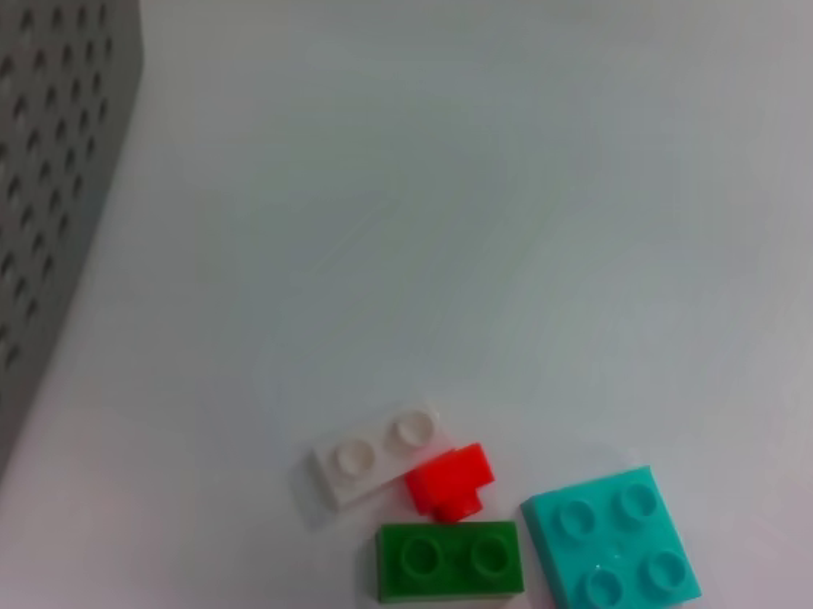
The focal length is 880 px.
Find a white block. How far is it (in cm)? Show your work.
Location: (359, 460)
Opposite edges: (324, 477), (439, 420)
Span in the image = sqrt((439 - 324)**2 + (477 - 420)**2) = 128 px
True span ~ 2.9 cm
Depth = focal length * true span / span in the image = 880 * 2.9 / 128 = 19.9 cm
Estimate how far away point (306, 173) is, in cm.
24.1
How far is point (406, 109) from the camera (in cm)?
25.5
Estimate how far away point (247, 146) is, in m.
0.242
